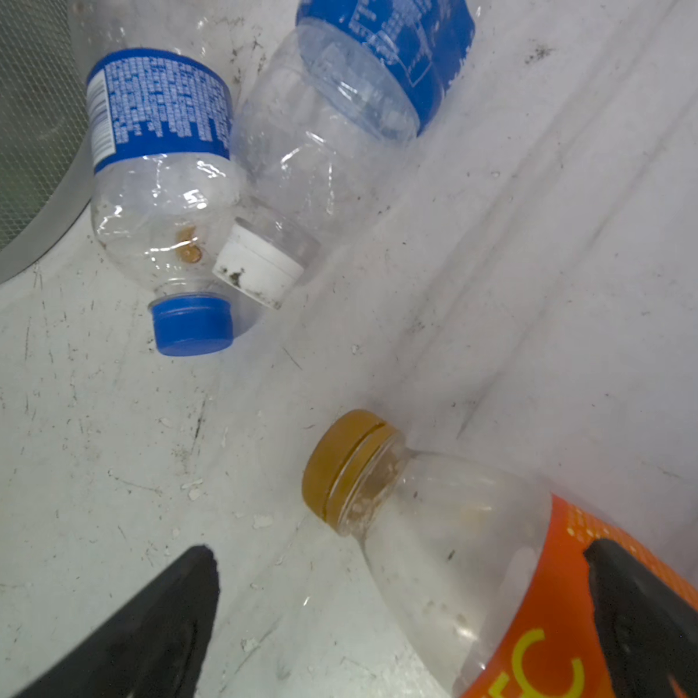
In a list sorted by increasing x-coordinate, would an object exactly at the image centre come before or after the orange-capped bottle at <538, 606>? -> before
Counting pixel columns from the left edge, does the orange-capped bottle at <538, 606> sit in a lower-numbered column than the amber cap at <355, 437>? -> no
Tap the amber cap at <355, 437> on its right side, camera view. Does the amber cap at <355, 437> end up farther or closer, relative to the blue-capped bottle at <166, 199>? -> closer
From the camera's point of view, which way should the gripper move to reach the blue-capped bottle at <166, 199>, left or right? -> left
